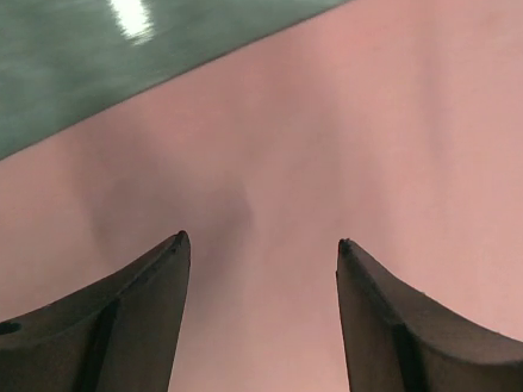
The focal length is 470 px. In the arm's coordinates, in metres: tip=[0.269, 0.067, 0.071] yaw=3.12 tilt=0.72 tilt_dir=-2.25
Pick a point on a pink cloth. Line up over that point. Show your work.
Pink cloth: at (464, 120)
Spot straight below the gripper: (200, 191)
Error right in the picture ≈ 0.149 m
Error up in the picture ≈ 0.020 m
Picture right, in the arm's axes = (cos(yaw), sin(yaw)) = (cos(3.12), sin(3.12)) = (-1.000, 0.022)
Picture up, in the arm's axes = (-sin(yaw), cos(yaw)) = (-0.022, -1.000)
Move = error right * picture right + error up * picture up = 0.149 * (-1.000, 0.022) + 0.020 * (-0.022, -1.000) = (-0.149, -0.017) m
Target = tip + move = (0.269, 0.067) + (-0.149, -0.017) = (0.120, 0.050) m
Length of the move = sqrt((-0.149)^2 + (-0.017)^2) = 0.150 m
Lined up already (within 0.02 m)? 0.150 >= 0.02, so no
